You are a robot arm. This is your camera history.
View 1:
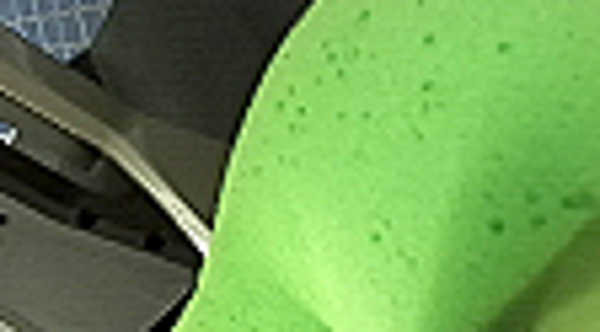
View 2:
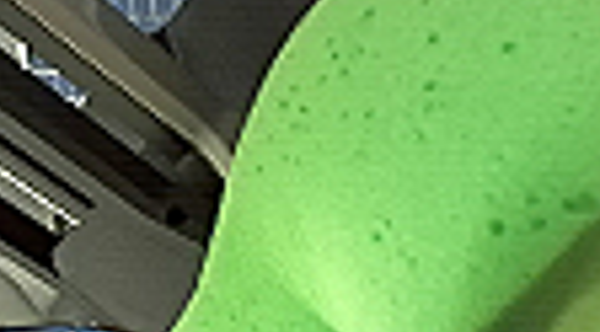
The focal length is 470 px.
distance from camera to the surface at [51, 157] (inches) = 7.7
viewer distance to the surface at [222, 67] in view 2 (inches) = 16.3
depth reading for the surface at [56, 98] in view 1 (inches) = 9.1
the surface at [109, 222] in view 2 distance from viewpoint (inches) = 8.4
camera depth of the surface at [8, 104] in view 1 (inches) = 8.9
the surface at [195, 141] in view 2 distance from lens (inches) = 9.0
